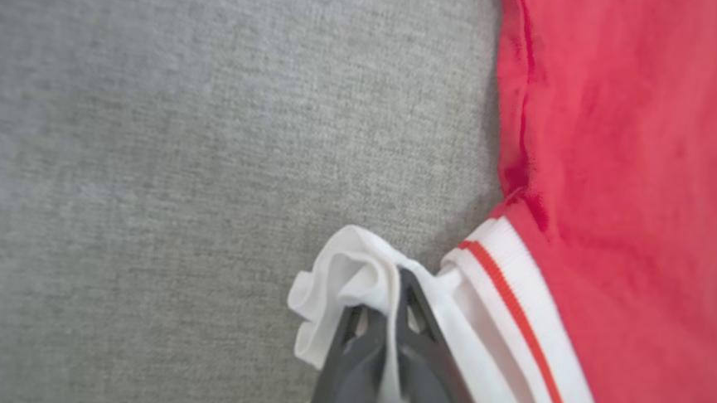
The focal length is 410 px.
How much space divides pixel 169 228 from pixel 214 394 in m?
0.04

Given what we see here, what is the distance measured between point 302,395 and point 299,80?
8.2cm

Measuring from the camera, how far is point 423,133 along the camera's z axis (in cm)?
11.2

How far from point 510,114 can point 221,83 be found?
7.8cm

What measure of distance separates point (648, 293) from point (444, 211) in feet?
0.27

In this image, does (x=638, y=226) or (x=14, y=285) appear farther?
(x=638, y=226)

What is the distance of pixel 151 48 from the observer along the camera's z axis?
0.10 m

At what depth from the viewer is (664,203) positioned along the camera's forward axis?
129mm

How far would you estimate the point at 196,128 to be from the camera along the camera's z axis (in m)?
0.10

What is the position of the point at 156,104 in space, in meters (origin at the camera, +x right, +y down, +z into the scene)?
(-0.046, -0.022, 0.097)

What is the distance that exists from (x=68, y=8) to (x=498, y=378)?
0.13 metres

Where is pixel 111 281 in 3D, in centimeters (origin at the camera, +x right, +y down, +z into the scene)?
(-5.6, 1.8, 9.5)

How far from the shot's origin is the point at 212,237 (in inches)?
3.92

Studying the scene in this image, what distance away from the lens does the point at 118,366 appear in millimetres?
97

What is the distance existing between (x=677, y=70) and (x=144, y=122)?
16.5 centimetres

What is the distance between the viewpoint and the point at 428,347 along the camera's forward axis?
2.86 inches

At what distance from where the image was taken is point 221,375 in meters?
0.10

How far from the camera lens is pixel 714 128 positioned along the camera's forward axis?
13.8 centimetres

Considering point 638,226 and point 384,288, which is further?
point 638,226

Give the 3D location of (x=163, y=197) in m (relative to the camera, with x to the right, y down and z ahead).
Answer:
(-0.045, -0.001, 0.097)
